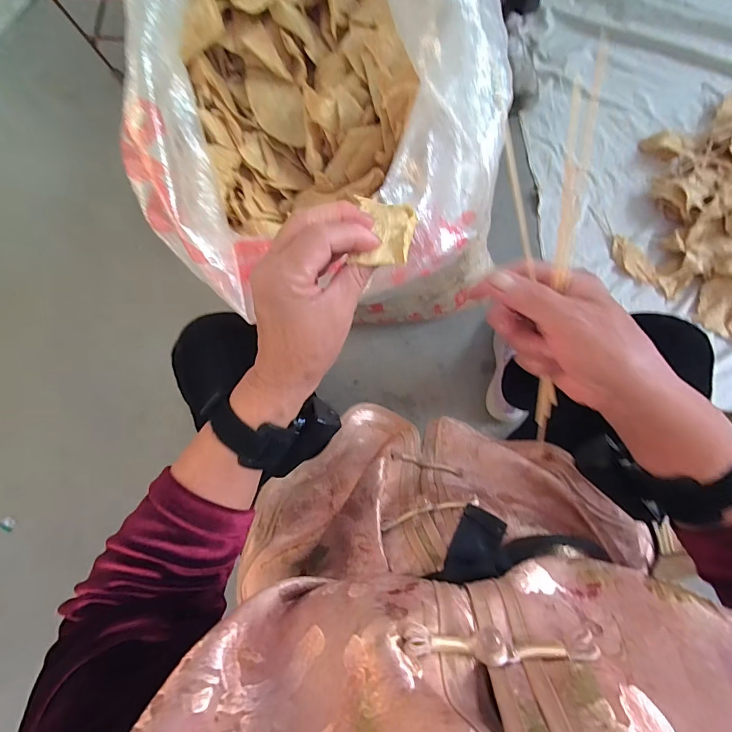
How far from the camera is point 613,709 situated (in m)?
0.14

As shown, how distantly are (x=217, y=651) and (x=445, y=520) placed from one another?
0.562 ft

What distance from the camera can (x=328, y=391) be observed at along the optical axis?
84.8 cm

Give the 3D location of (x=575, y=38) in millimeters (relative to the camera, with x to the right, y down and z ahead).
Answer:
(507, -792, 920)

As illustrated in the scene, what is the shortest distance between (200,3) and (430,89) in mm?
257

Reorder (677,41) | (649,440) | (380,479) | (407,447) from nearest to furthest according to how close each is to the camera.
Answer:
(649,440) < (380,479) < (407,447) < (677,41)

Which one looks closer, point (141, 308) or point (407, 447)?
point (407, 447)

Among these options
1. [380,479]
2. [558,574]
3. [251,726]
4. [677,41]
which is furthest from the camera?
[677,41]

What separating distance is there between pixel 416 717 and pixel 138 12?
1.539ft

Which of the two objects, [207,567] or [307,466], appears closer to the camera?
[207,567]

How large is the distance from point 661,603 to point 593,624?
34 mm

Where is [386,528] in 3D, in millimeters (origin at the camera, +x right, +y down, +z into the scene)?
(16, 128, 299)

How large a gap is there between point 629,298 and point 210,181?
0.87 metres

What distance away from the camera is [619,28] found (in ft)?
3.10

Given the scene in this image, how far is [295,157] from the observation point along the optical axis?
1.462ft

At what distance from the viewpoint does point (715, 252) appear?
0.79 meters

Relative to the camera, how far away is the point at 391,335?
0.85 meters

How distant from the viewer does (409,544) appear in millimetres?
279

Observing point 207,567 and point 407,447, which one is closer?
point 207,567

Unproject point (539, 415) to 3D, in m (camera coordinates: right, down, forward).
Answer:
(0.141, 0.040, 0.310)

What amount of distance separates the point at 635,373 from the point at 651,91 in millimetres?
1115

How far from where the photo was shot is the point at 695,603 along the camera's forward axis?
0.18 meters

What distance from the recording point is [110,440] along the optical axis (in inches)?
38.86
